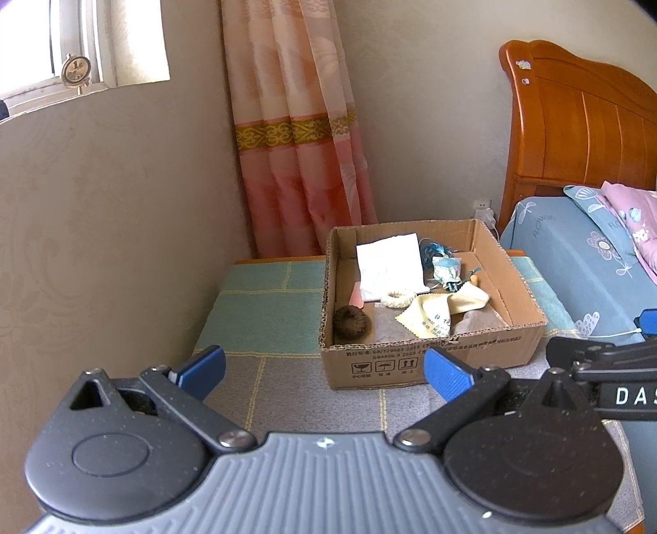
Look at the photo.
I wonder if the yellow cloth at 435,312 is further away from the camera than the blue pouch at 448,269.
no
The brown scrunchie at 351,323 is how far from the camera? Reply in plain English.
Seen from the camera, the brown scrunchie at 351,323 lies at a depth of 37.1cm.
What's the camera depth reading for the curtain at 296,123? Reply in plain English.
The curtain at 296,123 appears at a camera distance of 64.0cm.
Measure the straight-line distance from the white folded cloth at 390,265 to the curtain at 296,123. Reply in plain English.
As the crow flies, the white folded cloth at 390,265 to the curtain at 296,123 is 42.2cm.
